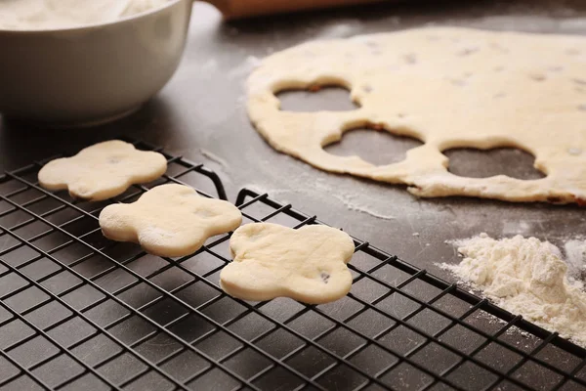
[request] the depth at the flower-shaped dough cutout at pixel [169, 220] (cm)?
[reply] about 57.7 cm
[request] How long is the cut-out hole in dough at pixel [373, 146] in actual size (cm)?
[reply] about 6.1 cm
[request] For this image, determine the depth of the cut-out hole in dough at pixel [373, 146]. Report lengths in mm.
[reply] about 743 mm
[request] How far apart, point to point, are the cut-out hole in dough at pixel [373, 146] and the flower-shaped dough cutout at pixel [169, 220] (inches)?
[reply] about 8.1 in
